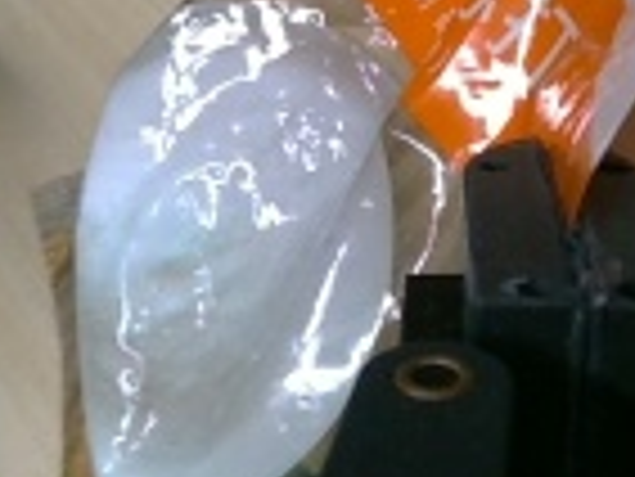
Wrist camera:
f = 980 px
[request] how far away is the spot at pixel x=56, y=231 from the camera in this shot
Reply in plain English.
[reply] The depth is 23 cm.
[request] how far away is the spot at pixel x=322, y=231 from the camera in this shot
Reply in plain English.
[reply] The depth is 16 cm.
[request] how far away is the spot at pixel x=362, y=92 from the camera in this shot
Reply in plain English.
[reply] The depth is 16 cm.
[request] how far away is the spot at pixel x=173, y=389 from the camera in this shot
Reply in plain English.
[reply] The depth is 17 cm.
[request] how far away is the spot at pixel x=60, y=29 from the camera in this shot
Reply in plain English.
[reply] The depth is 27 cm.
